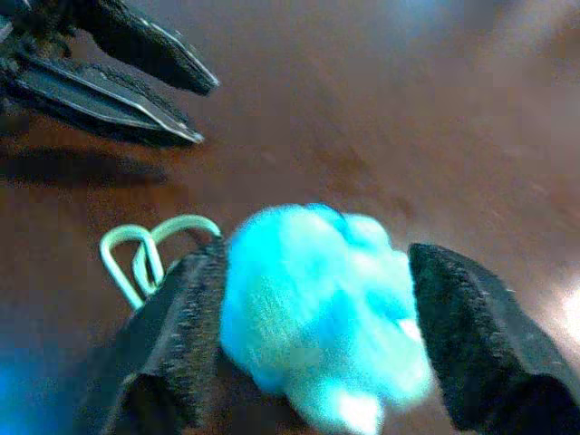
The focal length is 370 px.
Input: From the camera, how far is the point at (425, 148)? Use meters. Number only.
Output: 0.229
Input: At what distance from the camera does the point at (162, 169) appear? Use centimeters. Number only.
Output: 18.6
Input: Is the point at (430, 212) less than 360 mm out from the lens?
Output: yes
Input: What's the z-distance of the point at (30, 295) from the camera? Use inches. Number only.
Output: 5.4
